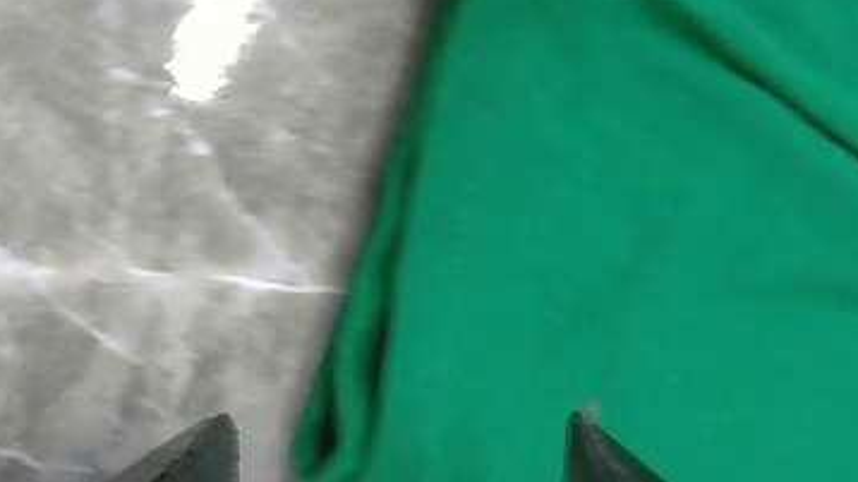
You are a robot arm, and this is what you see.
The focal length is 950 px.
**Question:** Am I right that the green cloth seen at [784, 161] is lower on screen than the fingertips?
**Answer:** no

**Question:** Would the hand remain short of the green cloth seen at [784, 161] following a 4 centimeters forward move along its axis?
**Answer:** yes

